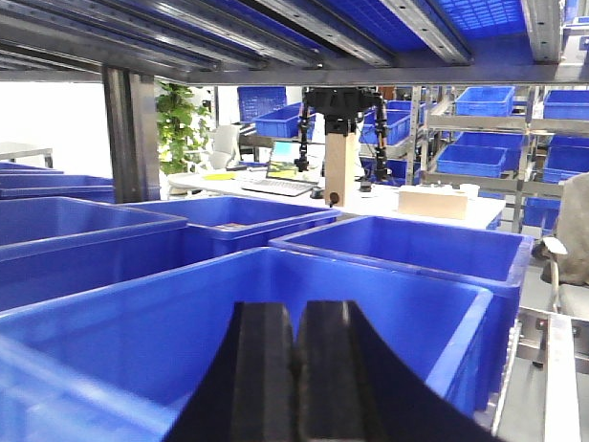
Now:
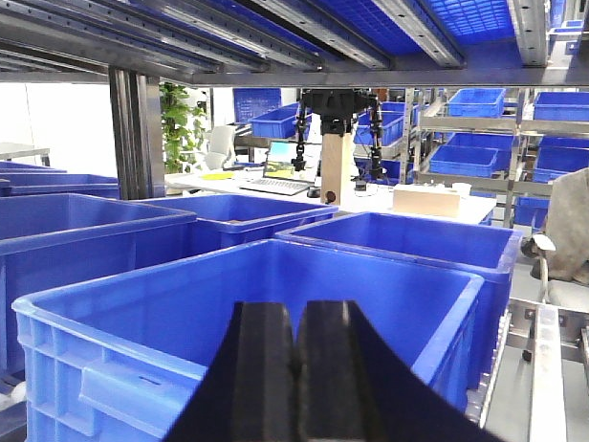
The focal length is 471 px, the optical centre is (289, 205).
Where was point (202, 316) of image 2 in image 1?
[186, 332]
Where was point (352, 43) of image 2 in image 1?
[351, 38]
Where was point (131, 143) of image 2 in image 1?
[125, 144]
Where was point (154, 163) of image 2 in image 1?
[149, 163]
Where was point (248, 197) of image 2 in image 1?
[247, 199]
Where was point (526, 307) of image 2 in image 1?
[537, 317]
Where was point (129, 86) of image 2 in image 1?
[123, 85]
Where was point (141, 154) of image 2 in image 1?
[136, 155]
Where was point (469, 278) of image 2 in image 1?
[477, 293]
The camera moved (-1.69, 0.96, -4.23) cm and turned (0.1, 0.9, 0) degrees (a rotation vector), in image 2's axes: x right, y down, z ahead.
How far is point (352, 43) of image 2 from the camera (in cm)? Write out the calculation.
Same point in image 1: (351, 38)
Lens distortion: small
Corrected for the turn = (351, 38) rotated by (-0.1, -0.9, 0) degrees = (343, 39)
Shift in x = 343 - 352 = -9 px, too small to triangulate
Estimated depth ≈ 80.4 cm
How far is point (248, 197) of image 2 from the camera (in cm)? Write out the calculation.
Same point in image 1: (247, 199)
Lens distortion: small
Corrected for the turn = (247, 199) rotated by (-0.1, -0.9, 0) degrees = (240, 200)
Shift in x = 240 - 248 = -8 px, too small to triangulate
Estimated depth ≈ 120.7 cm
